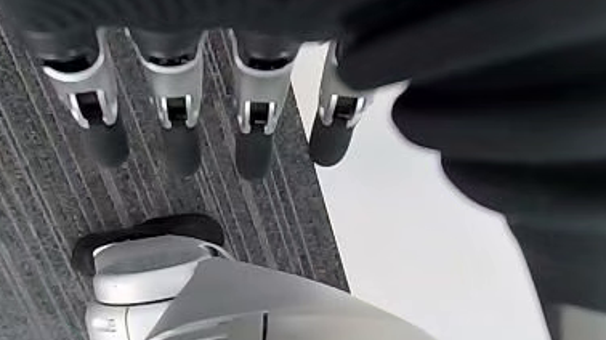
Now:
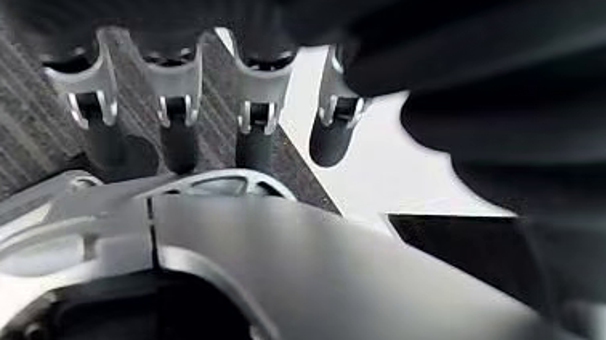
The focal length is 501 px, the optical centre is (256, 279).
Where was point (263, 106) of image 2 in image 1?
on the gripper
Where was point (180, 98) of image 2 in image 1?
on the gripper
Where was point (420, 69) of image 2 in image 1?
on the gripper
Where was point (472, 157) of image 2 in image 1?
on the gripper
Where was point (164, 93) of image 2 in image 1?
on the gripper
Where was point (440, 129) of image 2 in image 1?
on the gripper
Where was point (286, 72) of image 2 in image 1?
on the gripper
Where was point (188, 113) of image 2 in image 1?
on the gripper
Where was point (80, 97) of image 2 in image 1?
on the gripper
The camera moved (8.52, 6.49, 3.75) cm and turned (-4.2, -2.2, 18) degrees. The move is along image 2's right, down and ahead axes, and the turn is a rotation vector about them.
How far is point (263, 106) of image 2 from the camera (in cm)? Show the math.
Match in image 1: it moves with the camera, so can't triangulate
Estimated depth ≈ 14.9 cm
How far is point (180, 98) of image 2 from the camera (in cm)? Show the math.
Match in image 1: it moves with the camera, so can't triangulate
Estimated depth ≈ 16.1 cm
